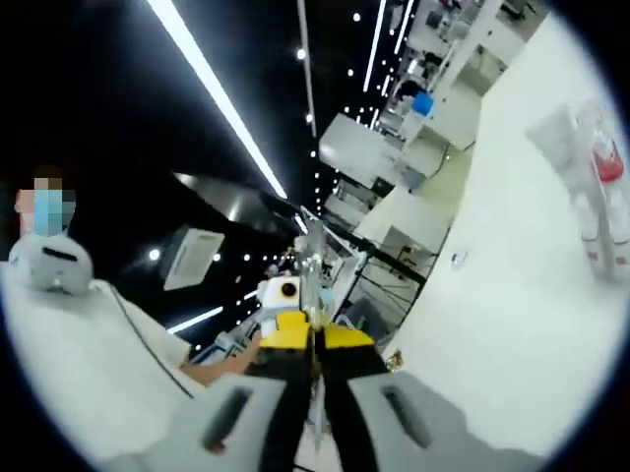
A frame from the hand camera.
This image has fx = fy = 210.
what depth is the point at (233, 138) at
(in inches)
Looks like 94.2 inches.
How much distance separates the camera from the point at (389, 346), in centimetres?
Its depth is about 47.5 centimetres.
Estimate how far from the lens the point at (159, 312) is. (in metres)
It's 2.563 metres away.
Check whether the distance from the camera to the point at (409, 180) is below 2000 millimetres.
no
